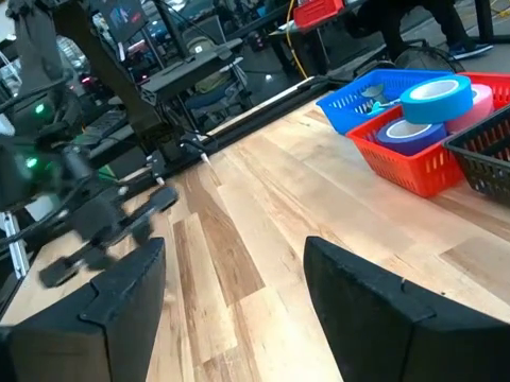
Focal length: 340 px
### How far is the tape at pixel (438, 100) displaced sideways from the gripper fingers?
Right: 21.2 cm

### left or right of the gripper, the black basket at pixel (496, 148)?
Right

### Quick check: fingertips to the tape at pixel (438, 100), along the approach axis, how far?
24.3 cm

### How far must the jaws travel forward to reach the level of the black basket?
19.9 cm

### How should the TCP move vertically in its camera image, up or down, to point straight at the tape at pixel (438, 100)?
Up

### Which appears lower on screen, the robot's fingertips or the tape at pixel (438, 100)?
The robot's fingertips

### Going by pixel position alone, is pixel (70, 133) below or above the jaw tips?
Above

